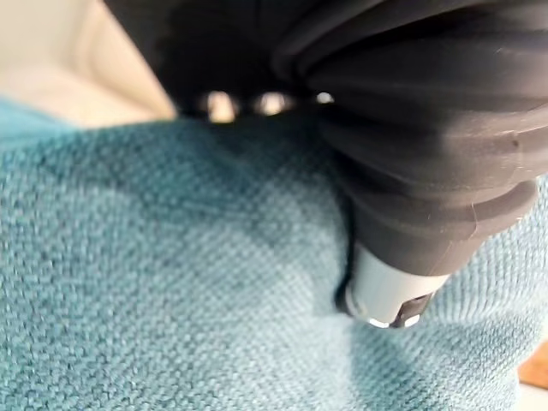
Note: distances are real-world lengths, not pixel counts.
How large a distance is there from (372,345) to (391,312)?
29mm

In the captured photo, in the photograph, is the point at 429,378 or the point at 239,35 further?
the point at 429,378

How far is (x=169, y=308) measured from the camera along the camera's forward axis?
0.239ft

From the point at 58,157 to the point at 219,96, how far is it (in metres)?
0.05

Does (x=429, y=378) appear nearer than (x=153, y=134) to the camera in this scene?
No

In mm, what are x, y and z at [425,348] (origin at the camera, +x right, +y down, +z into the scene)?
(52, 45, 95)

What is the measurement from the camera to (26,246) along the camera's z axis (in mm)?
68

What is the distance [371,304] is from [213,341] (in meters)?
0.05

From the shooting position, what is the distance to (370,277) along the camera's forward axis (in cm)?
7.3

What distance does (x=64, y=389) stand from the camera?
6.9 centimetres

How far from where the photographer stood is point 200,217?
74mm

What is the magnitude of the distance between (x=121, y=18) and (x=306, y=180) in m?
0.07

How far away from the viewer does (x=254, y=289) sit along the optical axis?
2.99 inches

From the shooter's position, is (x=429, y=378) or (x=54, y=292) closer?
(x=54, y=292)

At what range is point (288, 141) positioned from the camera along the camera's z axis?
0.08 metres

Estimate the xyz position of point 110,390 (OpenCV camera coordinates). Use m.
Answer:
(-0.044, 0.045, 0.071)

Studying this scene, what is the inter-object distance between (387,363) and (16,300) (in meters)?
0.11

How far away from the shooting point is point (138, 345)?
0.235ft

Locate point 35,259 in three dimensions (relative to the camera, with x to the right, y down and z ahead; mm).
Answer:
(-62, 10, 68)

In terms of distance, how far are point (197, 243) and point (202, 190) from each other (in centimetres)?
1.5

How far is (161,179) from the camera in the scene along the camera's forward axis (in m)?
0.07
